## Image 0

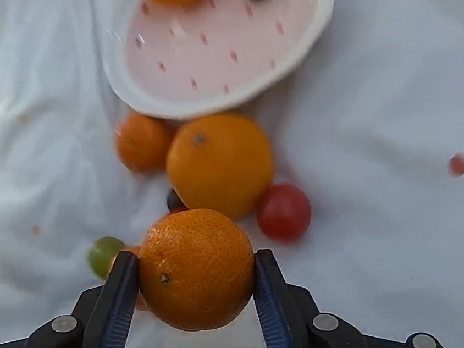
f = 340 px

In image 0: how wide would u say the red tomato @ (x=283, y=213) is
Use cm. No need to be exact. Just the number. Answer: 3
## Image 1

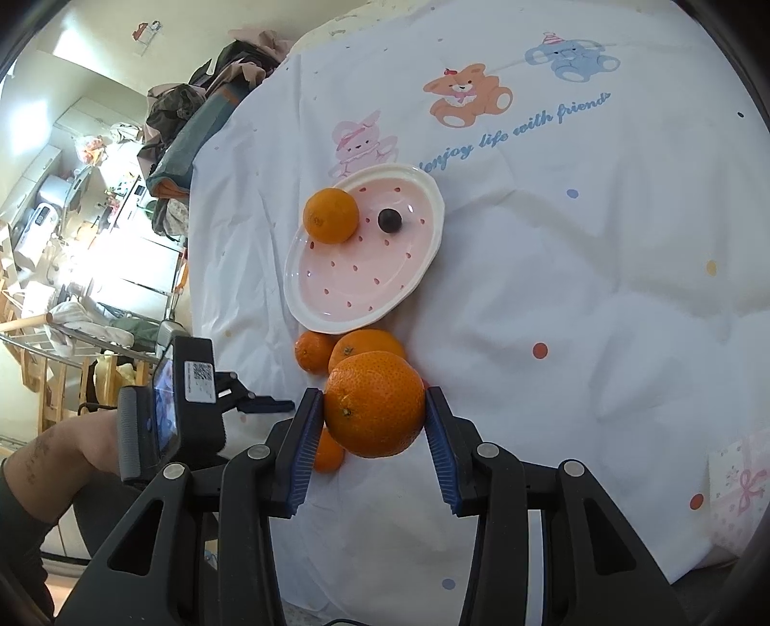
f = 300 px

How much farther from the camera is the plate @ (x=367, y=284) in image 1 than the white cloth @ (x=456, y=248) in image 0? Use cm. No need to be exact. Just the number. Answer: 17
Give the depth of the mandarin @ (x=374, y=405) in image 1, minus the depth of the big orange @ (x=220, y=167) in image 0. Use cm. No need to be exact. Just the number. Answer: -8
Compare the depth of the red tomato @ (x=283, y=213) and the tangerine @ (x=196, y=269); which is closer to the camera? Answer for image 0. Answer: tangerine
